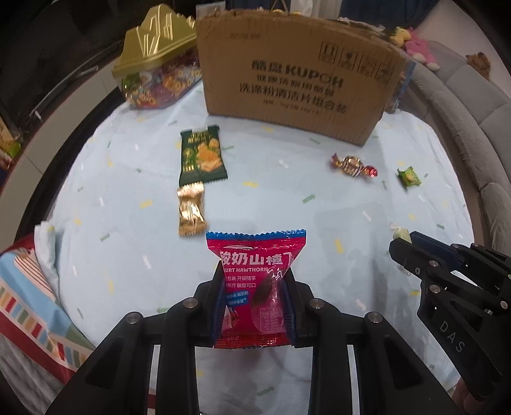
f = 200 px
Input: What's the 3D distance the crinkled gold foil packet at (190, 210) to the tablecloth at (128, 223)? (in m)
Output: Roughly 0.077 m.
